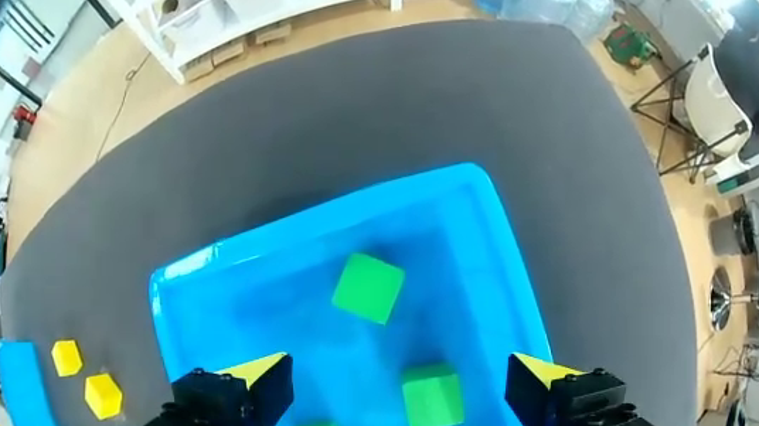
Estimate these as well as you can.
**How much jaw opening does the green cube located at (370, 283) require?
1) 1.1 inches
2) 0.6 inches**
1

